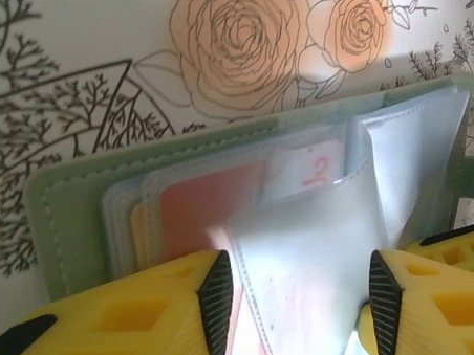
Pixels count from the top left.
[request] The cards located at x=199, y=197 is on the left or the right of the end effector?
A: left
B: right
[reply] A
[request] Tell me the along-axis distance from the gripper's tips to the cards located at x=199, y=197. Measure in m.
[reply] 0.011 m.
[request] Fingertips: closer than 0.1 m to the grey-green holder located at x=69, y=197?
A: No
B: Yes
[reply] B
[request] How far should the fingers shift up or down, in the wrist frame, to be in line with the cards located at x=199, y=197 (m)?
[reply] Up 0.012 m.
